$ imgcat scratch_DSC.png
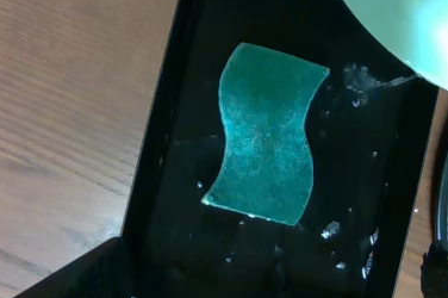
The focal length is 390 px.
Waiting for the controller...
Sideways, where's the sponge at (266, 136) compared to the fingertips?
About 8 mm to the left.

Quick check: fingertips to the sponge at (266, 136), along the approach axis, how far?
185 mm from the fingertips.

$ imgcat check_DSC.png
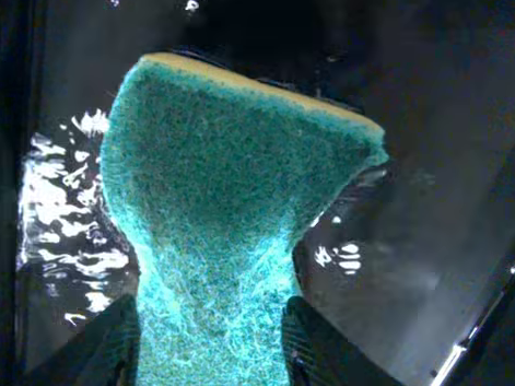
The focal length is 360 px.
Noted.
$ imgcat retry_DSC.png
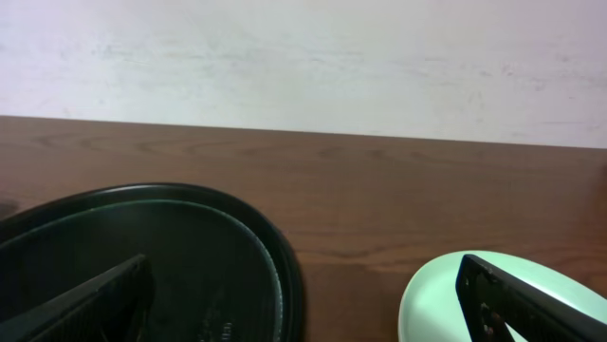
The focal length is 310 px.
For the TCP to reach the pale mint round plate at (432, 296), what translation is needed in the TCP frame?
116 mm to the right, 143 mm down and 129 mm forward, relative to the hand.

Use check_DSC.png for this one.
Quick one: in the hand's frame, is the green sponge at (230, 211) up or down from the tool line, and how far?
Approximately 27 mm up.

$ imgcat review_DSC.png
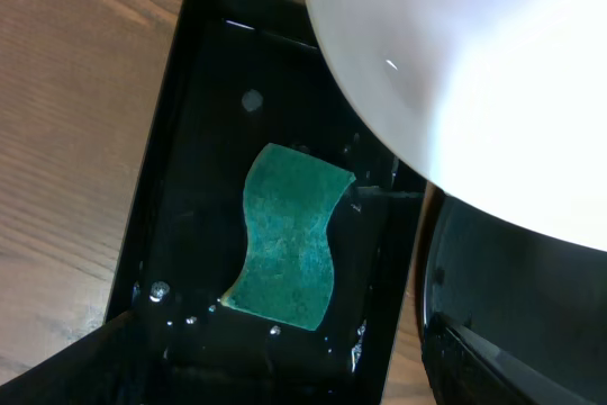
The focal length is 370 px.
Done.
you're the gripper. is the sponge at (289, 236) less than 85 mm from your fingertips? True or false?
False

